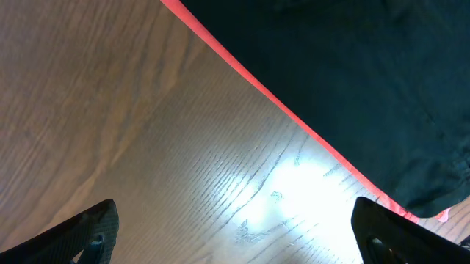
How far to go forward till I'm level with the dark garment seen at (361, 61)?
Roughly 7.8 inches ahead of the tips.

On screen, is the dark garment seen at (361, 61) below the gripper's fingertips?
No.

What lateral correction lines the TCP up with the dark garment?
5.5 inches right.

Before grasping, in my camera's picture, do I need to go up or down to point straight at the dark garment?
Camera frame says up.

